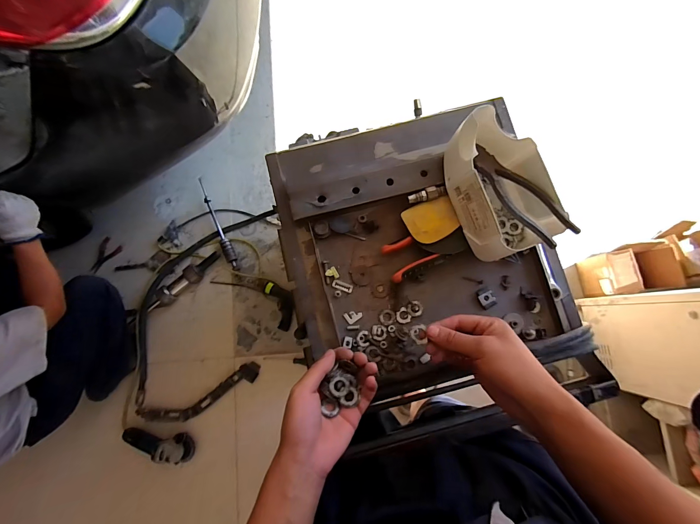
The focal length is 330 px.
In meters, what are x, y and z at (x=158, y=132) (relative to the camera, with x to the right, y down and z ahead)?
(-0.771, -0.521, 1.327)

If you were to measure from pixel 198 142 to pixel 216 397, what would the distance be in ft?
3.547

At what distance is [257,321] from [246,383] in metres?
0.243

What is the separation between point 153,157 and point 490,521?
1564 mm

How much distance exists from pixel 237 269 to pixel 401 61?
165.0 centimetres

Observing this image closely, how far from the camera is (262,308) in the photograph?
135.2cm

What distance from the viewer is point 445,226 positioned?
455 millimetres

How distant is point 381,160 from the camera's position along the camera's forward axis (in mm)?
495

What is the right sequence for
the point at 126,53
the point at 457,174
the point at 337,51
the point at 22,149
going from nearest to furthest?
1. the point at 457,174
2. the point at 22,149
3. the point at 126,53
4. the point at 337,51

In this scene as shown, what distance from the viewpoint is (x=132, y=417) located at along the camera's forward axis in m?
1.285

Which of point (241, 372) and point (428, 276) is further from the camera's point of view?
point (241, 372)

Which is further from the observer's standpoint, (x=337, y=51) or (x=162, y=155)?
(x=337, y=51)

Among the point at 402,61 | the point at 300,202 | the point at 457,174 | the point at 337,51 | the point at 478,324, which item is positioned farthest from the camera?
the point at 402,61

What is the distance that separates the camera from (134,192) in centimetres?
135.6

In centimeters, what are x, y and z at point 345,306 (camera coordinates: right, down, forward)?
(-0.7, 6.4, 47.2)

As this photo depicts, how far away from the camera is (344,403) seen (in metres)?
0.372

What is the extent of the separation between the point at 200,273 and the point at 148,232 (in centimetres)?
32.4

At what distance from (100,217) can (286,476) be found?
1399 millimetres

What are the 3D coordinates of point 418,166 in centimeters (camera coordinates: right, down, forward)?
(9.9, -13.8, 47.3)

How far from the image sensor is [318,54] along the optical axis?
1.753m

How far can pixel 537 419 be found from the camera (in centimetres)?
30.3

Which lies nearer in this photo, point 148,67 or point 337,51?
point 148,67

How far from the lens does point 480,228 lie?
41.0 centimetres
